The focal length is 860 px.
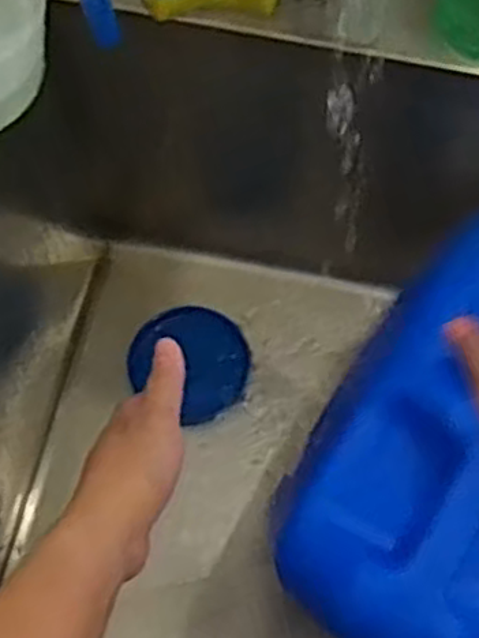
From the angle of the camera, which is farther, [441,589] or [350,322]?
[350,322]

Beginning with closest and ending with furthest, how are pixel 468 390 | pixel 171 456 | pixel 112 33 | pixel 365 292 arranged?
pixel 171 456
pixel 468 390
pixel 112 33
pixel 365 292

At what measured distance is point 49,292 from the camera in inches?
37.75

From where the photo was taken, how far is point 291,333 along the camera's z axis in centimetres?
98.1

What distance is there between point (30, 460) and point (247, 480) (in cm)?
21.9

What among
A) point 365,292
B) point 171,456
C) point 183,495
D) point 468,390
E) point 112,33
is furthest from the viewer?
point 365,292

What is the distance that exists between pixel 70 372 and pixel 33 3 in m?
0.455

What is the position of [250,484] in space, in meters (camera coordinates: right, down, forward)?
(0.012, 0.167, 0.878)

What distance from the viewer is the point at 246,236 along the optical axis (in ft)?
3.183

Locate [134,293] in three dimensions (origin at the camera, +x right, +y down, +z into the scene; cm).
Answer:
(-12.1, -3.0, 100.7)

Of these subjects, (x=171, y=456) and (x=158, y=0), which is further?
(x=158, y=0)

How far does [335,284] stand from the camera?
3.214 ft

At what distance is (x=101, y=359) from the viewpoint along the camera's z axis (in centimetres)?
97.0

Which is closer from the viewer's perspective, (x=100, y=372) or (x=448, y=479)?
(x=448, y=479)

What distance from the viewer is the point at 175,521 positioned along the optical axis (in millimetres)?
873

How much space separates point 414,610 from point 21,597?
0.248m

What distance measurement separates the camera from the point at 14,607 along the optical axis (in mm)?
399

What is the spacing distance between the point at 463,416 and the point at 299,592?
162 mm

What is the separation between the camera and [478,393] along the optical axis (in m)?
0.517

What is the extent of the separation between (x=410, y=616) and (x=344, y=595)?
0.044m

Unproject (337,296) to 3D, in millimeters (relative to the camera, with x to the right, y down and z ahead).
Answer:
(113, -26, 979)

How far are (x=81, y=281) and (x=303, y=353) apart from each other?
10.33 inches

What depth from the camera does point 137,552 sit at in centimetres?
46.4
